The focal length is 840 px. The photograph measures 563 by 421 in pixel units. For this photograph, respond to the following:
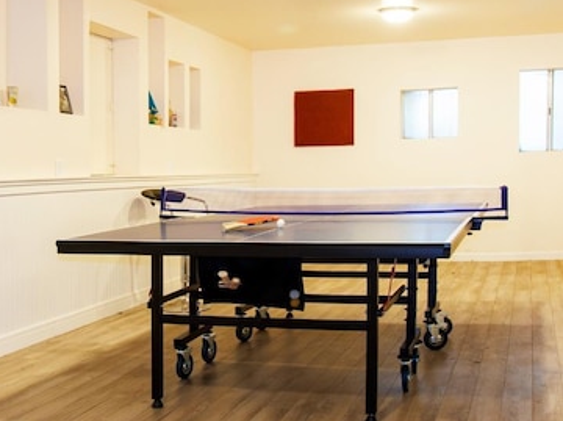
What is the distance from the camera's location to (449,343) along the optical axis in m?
4.89

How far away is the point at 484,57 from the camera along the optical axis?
8.88 metres

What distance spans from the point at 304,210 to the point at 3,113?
182cm

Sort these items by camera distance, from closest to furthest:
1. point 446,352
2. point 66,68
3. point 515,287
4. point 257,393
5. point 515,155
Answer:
point 257,393 → point 446,352 → point 66,68 → point 515,287 → point 515,155

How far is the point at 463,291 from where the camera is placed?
6.87 meters

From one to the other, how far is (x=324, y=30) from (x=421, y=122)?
67.0 inches

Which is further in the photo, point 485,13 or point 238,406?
point 485,13

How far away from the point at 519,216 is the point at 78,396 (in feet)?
20.6

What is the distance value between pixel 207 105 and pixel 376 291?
196 inches

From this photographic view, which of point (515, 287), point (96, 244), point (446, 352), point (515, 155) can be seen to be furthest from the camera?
point (515, 155)

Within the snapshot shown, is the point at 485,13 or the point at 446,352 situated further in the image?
the point at 485,13

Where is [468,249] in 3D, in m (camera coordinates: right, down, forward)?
(1.95, 0.40, 9.06)

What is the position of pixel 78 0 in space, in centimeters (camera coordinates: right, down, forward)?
(-136, -141, 550)

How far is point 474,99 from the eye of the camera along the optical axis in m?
8.95

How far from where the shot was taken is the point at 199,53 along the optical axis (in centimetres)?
771

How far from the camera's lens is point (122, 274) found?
5.86 m

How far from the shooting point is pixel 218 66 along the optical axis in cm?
827

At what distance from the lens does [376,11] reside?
7.16 m

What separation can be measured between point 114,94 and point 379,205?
241 cm

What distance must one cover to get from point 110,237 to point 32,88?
214cm

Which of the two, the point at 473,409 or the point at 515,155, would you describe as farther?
the point at 515,155

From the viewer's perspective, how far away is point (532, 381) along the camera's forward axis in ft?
13.3

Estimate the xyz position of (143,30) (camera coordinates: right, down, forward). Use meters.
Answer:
(-1.09, -1.42, 6.49)
